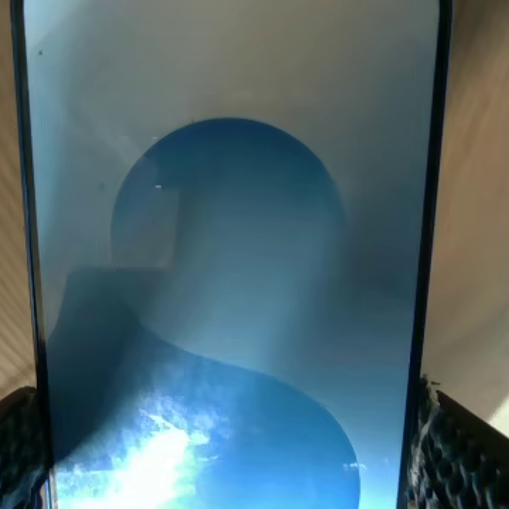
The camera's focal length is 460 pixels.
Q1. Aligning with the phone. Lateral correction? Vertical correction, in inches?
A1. Right 0.0 in; up 2.3 in.

